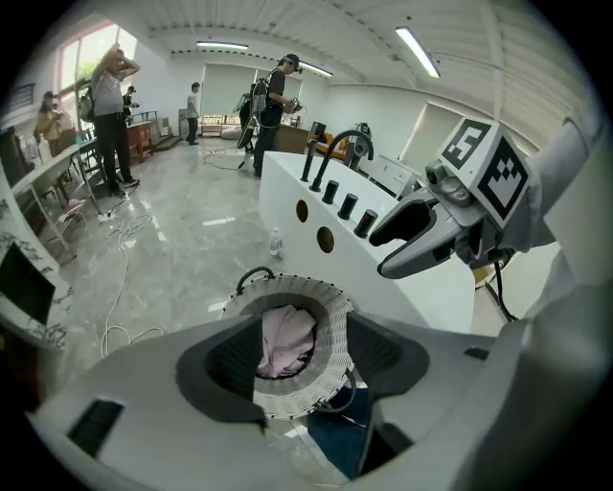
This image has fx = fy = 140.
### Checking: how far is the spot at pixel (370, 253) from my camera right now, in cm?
42.0

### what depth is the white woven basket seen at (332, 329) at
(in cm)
52.7

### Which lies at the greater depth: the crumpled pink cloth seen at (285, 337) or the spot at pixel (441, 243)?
crumpled pink cloth seen at (285, 337)

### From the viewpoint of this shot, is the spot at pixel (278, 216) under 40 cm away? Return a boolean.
false

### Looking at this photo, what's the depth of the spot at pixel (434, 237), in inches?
4.6

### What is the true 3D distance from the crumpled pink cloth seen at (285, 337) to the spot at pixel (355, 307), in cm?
33.0

